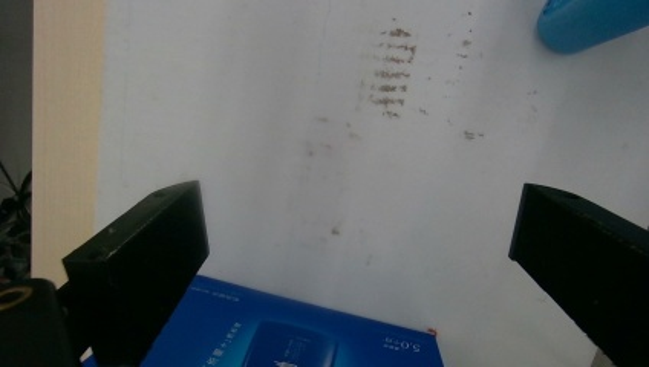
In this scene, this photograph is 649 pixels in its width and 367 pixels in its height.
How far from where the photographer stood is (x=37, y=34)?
33.5 cm

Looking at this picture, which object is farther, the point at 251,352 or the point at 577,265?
the point at 251,352

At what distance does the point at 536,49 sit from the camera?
0.263 m

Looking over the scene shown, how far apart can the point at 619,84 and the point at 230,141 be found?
0.326 metres

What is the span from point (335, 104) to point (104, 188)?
24.8 cm

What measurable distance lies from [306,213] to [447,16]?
0.205 metres

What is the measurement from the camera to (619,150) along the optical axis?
0.269 m

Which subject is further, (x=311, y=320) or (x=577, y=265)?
(x=311, y=320)

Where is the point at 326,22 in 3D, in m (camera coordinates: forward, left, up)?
(0.279, -0.002, 0.136)

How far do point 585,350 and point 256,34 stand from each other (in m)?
0.411

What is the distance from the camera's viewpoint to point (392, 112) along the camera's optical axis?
0.285 m

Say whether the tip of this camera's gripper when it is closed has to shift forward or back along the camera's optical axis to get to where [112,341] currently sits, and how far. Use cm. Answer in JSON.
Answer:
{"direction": "back", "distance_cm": 5.0}

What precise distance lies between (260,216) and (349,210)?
8.5cm

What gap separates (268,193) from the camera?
1.023 ft

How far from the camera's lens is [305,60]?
0.940 ft

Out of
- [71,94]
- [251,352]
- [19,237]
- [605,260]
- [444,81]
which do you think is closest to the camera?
[605,260]

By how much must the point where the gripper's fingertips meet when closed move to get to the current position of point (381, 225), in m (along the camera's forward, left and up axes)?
(0.190, -0.042, -0.031)

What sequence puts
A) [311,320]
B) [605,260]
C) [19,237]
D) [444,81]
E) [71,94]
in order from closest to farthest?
[605,260] → [444,81] → [311,320] → [71,94] → [19,237]

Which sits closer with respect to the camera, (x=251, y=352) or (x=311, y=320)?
(x=251, y=352)

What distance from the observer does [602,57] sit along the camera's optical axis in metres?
0.259

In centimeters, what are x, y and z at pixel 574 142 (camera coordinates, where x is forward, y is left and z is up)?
(27.2, -20.6, 3.4)

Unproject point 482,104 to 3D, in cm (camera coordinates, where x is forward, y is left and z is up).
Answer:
(27.5, -13.1, 6.6)

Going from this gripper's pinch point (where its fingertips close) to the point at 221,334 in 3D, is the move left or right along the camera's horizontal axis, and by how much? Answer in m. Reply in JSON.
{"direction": "left", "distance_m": 0.091}

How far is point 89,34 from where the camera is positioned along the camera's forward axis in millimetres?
326

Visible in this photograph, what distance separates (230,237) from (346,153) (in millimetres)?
140

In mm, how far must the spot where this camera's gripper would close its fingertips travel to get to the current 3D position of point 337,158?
187

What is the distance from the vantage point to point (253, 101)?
298mm
